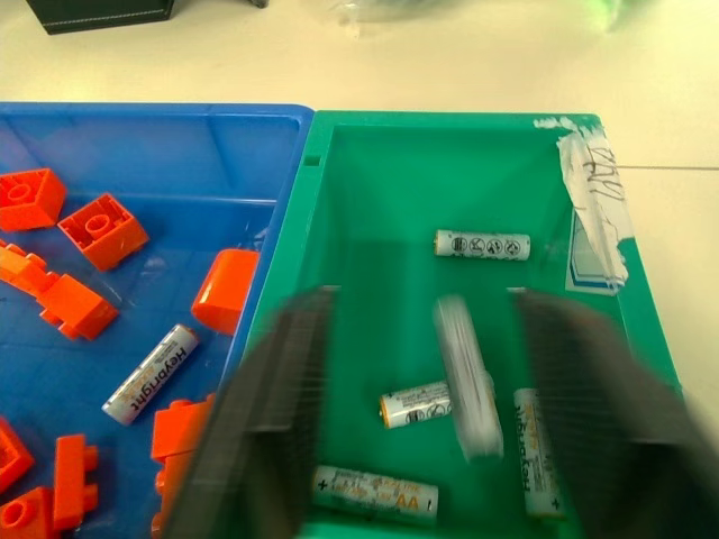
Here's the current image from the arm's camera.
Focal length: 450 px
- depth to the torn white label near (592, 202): 171 millimeters
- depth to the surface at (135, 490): 196 millimeters
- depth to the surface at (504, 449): 191 millimeters
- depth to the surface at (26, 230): 291 millimeters
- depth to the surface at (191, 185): 287 millimeters
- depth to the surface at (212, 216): 286 millimeters
